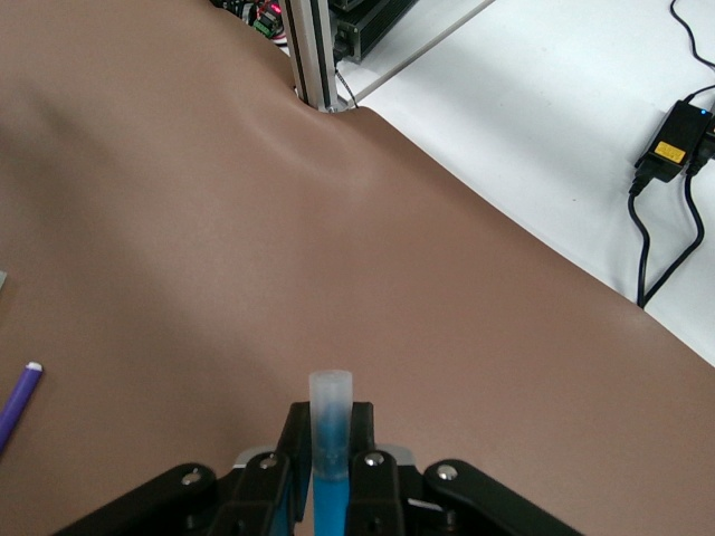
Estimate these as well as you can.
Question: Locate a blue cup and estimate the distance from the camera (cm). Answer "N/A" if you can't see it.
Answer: N/A

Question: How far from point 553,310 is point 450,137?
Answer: 26 cm

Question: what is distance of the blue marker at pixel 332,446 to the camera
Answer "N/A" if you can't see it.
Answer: 15 cm

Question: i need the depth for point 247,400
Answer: 43 cm

